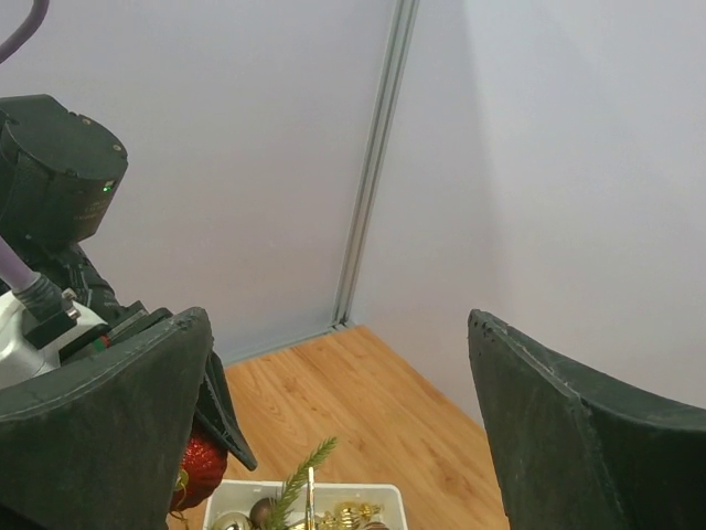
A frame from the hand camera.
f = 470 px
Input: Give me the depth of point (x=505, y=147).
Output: ~0.802 m.
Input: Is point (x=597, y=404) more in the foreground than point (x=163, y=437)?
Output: Yes.
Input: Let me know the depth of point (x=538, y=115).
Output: ~0.749 m.
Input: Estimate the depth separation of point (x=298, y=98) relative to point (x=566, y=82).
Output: ~0.148 m.
